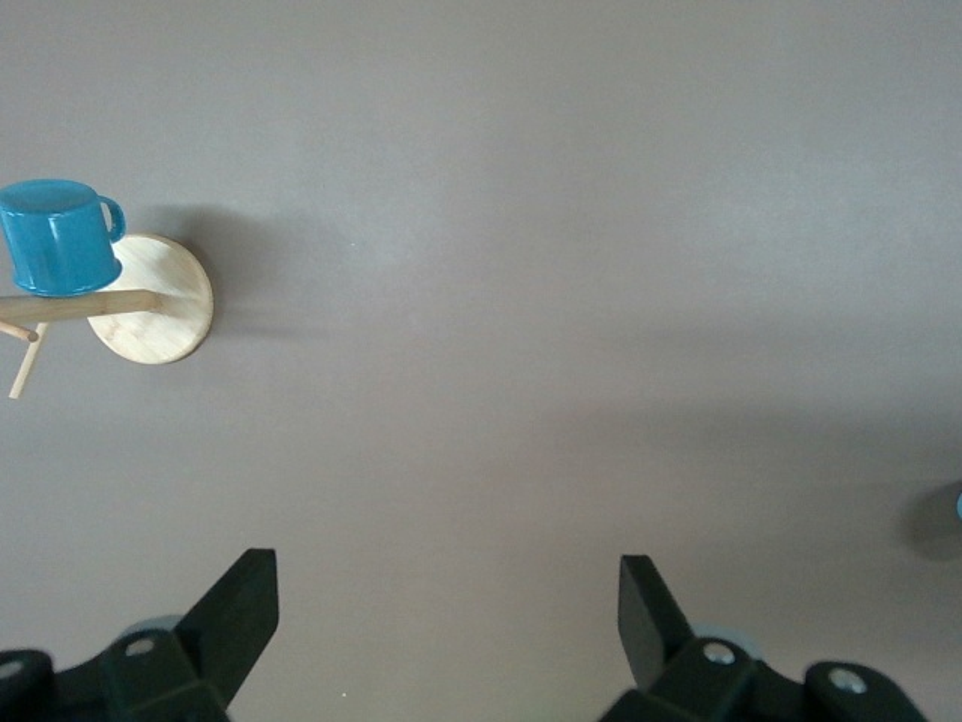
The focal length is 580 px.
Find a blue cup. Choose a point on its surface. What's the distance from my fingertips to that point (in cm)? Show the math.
Where the fingertips would meet: at (449, 587), depth ~ 16.4 cm
Blue cup: at (57, 233), depth ~ 43.4 cm
Forward = object depth - fingertip depth = 43.4 - 16.4 = 27.0 cm
Right of the fingertips ~ -31.1 cm
Down from the fingertips ~ -16.3 cm
Straight-line distance = sqrt(forward**2 + right**2 + down**2) = sqrt(27.0**2 + (-31.1)**2 + (-16.3)**2) = 44.3 cm
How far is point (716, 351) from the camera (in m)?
0.580
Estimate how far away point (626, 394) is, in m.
0.591
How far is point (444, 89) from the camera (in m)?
0.551
